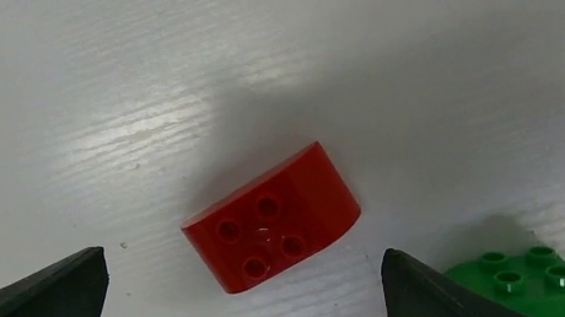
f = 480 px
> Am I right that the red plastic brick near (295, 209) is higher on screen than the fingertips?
yes
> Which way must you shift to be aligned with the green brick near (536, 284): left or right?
right
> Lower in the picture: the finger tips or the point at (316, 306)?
the point at (316, 306)
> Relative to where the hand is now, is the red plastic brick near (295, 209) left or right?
right
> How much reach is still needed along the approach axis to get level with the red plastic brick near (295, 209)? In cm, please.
2.3 cm
